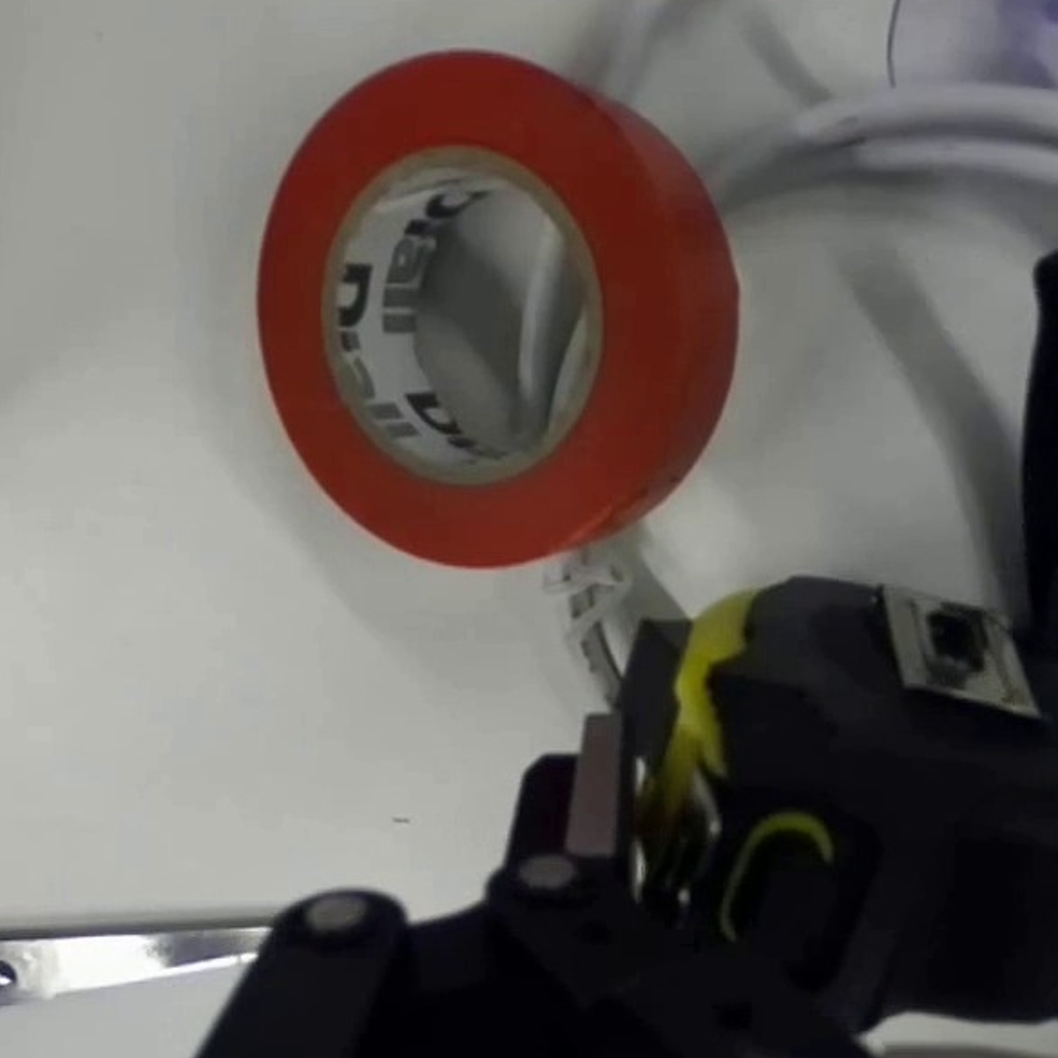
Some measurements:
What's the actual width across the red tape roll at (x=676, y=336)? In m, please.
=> It measures about 0.067 metres.
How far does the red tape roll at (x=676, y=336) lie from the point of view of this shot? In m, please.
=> The camera is 0.154 metres from the red tape roll at (x=676, y=336).
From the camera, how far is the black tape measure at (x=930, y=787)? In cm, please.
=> Close to 14.4 centimetres.
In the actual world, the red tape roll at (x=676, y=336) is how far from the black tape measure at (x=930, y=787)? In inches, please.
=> Close to 2.5 inches.
